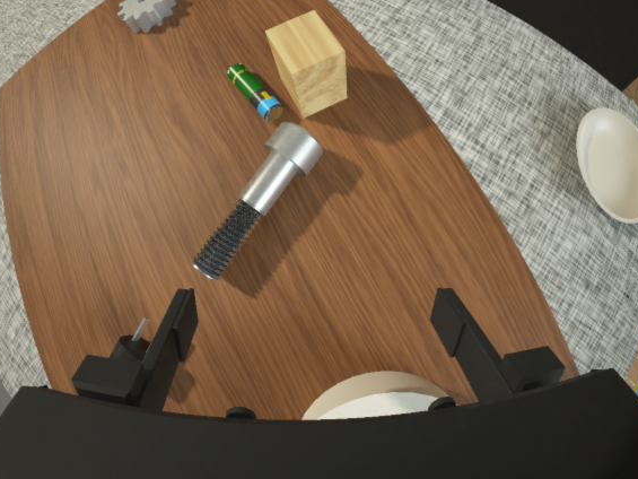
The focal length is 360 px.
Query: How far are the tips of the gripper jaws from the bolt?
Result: Around 105 millimeters.
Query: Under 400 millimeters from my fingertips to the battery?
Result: Yes.
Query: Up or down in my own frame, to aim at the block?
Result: Up.
